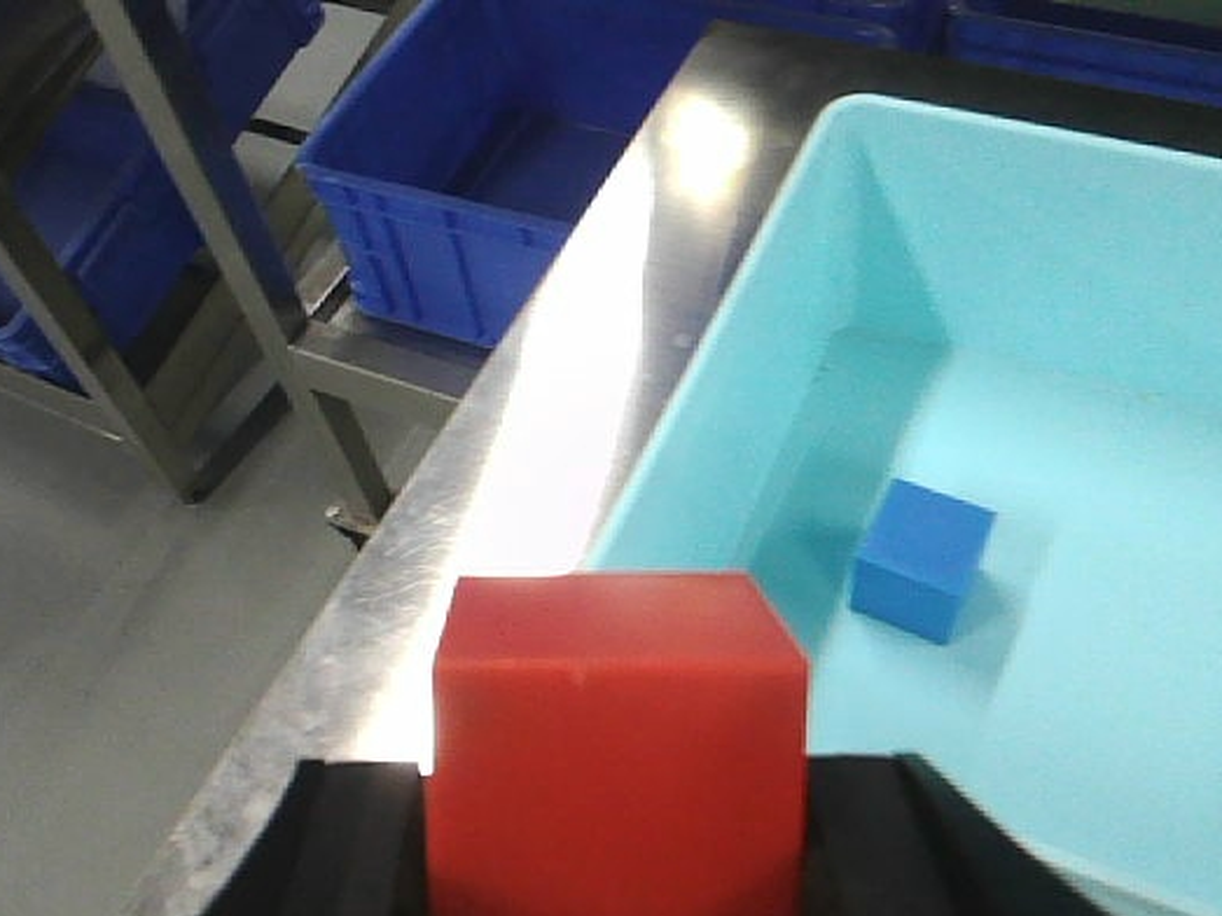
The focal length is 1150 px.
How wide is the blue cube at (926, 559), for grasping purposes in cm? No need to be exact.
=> About 3cm.
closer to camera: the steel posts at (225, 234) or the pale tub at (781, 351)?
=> The pale tub.
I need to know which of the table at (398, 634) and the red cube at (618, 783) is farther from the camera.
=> The table.
